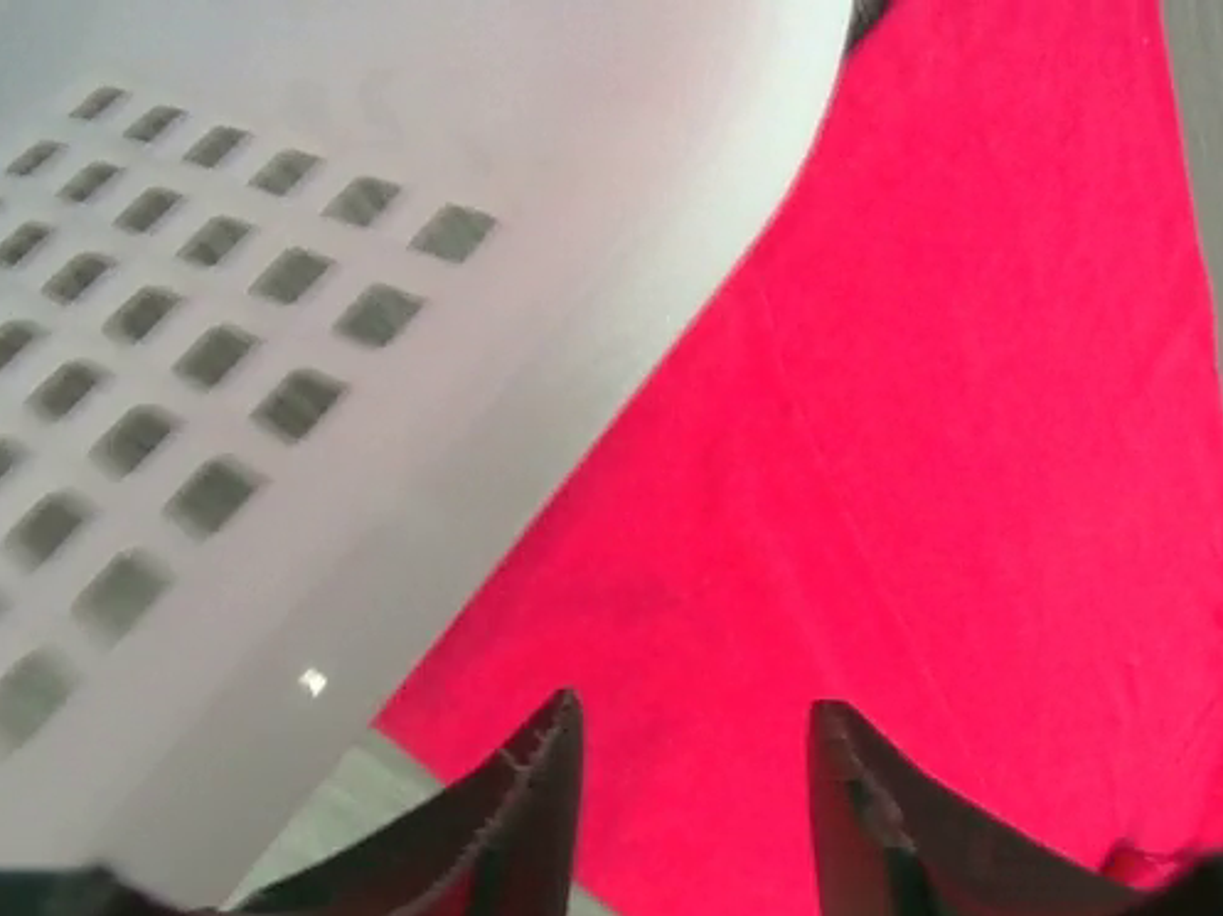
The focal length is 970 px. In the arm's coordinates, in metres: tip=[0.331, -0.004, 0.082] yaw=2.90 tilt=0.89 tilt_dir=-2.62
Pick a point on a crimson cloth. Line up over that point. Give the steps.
Crimson cloth: pixel (921, 486)
Going straight down, the gripper lands at: (471, 606)
Gap right in the picture ≈ 0.151 m
Gap up in the picture ≈ 0.005 m
Picture right, in the arm's axes = (cos(yaw), sin(yaw)) = (cos(2.90), sin(2.90)) = (-0.971, 0.239)
Picture up, in the arm's axes = (-sin(yaw), cos(yaw)) = (-0.239, -0.971)
Move = gap right × picture right + gap up × picture up = 0.151 × (-0.971, 0.239) + 0.005 × (-0.239, -0.971) = (-0.148, 0.031) m
Goal = tip + move = (0.331, -0.004) + (-0.148, 0.031) = (0.183, 0.027) m
Length of the move = √((-0.148)² + 0.031²) = 0.151 m
Already lined up (within 0.02 m)? 0.151 ≥ 0.02, so no
